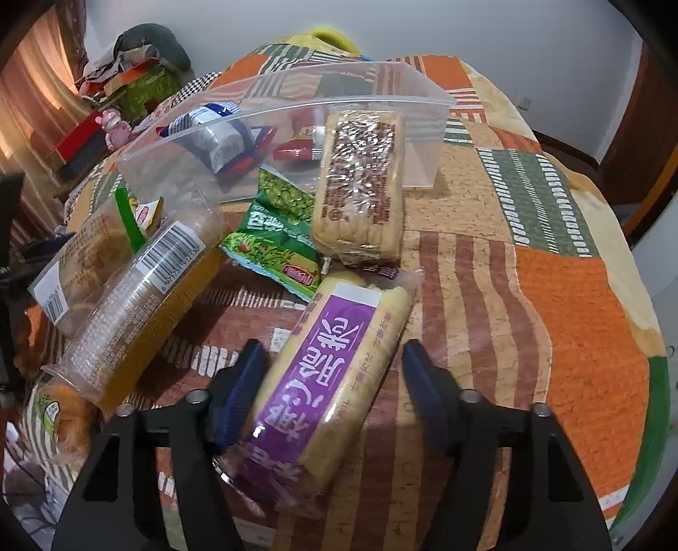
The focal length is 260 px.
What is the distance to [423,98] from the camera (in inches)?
4.70

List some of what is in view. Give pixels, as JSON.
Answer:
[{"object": "patchwork bed cover", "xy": [564, 339]}, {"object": "clear plastic bin", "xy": [424, 140]}]

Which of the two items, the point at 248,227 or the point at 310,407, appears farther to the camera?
the point at 248,227

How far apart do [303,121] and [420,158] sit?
0.082m

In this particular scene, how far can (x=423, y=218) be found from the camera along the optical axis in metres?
0.164

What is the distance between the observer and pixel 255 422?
3.26 inches

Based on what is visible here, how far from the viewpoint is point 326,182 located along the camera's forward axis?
0.352 ft

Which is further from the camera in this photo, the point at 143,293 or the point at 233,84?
the point at 233,84

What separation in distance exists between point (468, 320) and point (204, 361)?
5.31 inches

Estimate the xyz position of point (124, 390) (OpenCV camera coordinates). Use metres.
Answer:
(-0.096, 0.051, 0.085)

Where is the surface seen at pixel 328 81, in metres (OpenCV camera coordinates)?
(-0.003, -0.219, 0.226)

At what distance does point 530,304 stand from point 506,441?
9.2 centimetres

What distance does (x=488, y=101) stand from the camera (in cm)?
35.3

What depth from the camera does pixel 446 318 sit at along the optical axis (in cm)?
12.1

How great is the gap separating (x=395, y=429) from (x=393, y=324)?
0.045 metres

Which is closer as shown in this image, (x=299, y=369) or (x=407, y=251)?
(x=299, y=369)

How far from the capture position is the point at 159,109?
2.604 ft

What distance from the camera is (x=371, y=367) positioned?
0.098 metres
